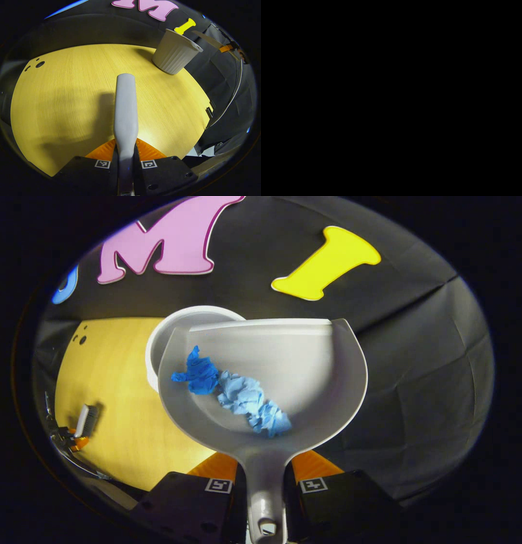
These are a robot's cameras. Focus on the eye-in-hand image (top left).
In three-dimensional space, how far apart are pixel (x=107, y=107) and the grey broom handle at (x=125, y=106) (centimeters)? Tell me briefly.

~9.9cm

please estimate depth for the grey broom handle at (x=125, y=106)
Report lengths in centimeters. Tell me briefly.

Depth: 12.2cm.

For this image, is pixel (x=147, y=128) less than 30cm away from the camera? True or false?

true

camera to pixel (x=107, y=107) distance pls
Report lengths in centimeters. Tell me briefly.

Maybe 20.6cm.

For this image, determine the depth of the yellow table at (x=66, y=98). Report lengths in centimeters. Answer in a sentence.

It's roughly 18.4cm from the lens.

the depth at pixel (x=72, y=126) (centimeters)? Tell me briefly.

Looks like 15.5cm.

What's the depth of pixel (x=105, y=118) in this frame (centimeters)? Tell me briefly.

About 19.1cm.

